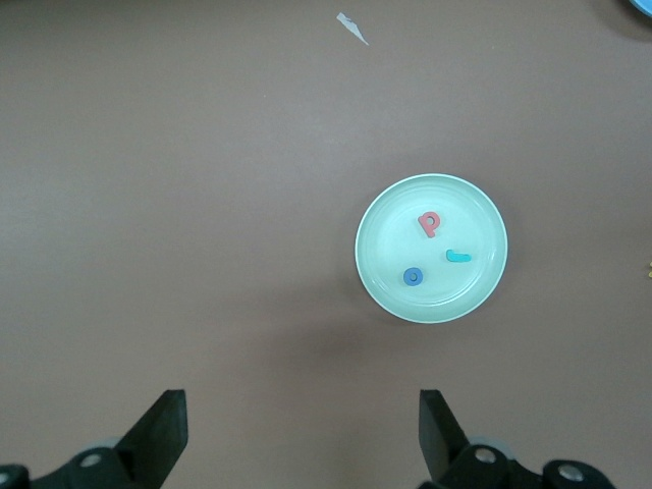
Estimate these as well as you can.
[request] will need to grip the green plate at (429, 279), how wide is it
(in mm) Answer in a sentence.
[reply] The width of the green plate at (429, 279) is 195 millimeters.
